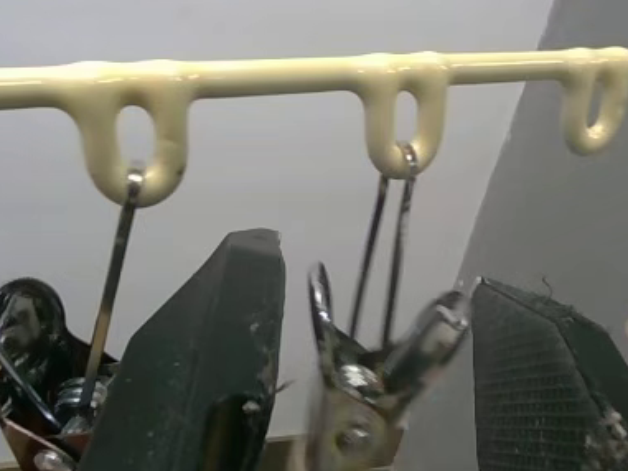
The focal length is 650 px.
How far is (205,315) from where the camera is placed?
0.077m

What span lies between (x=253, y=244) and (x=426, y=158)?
3.6 centimetres

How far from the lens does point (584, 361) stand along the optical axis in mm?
75

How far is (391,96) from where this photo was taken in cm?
10.0

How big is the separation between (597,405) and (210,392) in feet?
0.134

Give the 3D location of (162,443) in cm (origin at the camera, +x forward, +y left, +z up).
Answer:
(6.0, 1.4, -1.9)

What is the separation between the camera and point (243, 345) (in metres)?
0.072

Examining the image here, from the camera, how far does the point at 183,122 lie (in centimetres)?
8.2

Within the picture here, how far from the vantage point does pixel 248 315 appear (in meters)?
0.077

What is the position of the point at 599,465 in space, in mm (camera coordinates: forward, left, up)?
(66, -29, -24)

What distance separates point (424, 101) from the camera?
4.10 inches

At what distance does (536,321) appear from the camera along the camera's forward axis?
85 mm

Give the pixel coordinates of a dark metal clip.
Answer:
(358, 402)
